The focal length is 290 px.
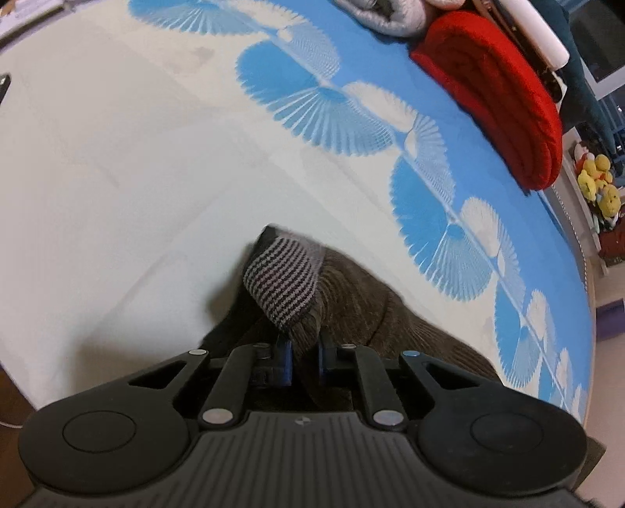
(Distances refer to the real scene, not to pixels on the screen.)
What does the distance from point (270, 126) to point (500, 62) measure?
637mm

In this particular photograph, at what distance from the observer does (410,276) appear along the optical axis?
37.1 cm

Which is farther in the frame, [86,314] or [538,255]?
[538,255]

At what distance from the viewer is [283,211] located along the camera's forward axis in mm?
310

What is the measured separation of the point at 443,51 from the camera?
554 mm

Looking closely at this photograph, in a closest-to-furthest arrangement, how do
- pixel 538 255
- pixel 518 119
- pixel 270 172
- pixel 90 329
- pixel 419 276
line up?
pixel 90 329 < pixel 270 172 < pixel 419 276 < pixel 518 119 < pixel 538 255

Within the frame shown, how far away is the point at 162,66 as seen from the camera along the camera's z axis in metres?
0.288

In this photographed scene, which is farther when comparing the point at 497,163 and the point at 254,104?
the point at 497,163

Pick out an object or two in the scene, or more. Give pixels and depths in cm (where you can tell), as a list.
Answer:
- bedsheet (117, 176): 23.7 cm
- grey-and-black striped cuff (281, 281)
- pants (363, 297)
- bright red blanket (504, 94): 53.1 cm

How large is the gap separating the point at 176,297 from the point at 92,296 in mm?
80

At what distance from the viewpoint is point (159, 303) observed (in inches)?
9.00

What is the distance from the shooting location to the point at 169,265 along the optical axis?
0.242 m

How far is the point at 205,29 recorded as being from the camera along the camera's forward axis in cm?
33.6

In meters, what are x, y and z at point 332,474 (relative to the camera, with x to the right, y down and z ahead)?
(0.005, 0.039, 0.043)

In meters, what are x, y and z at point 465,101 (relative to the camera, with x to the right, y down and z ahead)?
(0.452, -0.451, 0.634)

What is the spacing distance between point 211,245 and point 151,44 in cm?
33.3

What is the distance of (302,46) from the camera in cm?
42.2

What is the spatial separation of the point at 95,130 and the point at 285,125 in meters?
0.236
